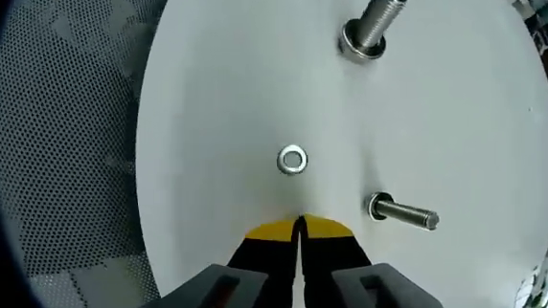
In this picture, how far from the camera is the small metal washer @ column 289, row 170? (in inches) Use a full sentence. In camera coordinates, the small metal washer @ column 289, row 170 has a depth of 5.1 inches.
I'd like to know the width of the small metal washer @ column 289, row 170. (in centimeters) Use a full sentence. The small metal washer @ column 289, row 170 measures 1.9 centimeters across.
